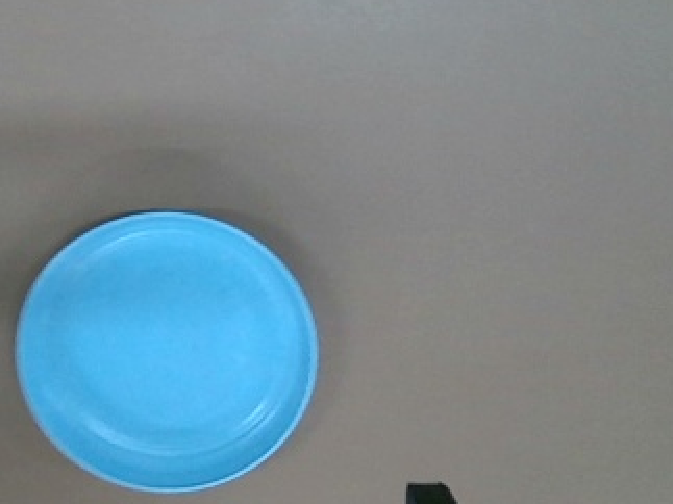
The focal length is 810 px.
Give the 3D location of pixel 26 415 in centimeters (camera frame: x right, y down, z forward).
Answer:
(-21.9, 11.6, 55.0)

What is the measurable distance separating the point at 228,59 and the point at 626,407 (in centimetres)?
36.9

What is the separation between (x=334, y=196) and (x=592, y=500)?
0.296 m

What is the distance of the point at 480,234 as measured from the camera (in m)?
0.558

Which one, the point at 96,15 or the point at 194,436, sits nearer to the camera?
the point at 96,15

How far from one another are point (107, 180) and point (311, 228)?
0.457ft

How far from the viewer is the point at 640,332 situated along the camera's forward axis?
1.941ft

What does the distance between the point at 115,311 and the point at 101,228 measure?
6.7 cm

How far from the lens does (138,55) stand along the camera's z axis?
0.498 m

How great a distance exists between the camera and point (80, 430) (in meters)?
0.545

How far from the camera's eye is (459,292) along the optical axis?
567 millimetres

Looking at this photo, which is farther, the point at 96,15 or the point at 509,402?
the point at 509,402

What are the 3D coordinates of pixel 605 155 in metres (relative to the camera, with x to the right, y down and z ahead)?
(0.174, -0.064, 0.555)

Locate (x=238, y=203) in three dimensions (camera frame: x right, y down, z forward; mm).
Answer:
(-66, -33, 532)

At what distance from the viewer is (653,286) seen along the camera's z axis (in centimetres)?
58.4

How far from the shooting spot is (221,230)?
51.4cm

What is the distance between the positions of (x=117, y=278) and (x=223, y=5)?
0.631ft

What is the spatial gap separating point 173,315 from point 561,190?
0.271 metres

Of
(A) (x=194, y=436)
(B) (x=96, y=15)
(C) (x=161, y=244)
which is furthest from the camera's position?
(A) (x=194, y=436)

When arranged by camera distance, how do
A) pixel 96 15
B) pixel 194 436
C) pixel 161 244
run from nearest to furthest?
pixel 96 15
pixel 161 244
pixel 194 436

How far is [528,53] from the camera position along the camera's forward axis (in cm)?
53.1

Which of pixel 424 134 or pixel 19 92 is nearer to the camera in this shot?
pixel 19 92

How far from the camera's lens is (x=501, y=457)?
604 mm
